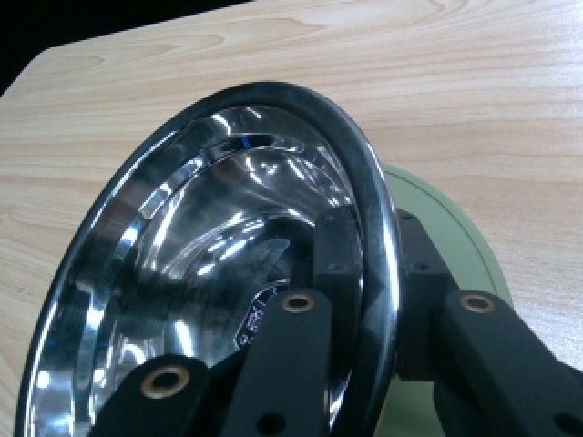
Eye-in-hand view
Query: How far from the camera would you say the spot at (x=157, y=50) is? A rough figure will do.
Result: It's about 33 centimeters away.
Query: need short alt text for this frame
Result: A black gripper holds the rim of a tilted, shiny metal bowl above a round green item on a wood-grain table.
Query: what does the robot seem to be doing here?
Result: It seems to be gripping a bowl by its rim to pick it up or set it down.
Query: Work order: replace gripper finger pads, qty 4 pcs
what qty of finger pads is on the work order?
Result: 4 pcs
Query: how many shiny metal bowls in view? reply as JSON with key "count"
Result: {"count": 1}
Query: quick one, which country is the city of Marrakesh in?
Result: Marrakesh is in Morocco.
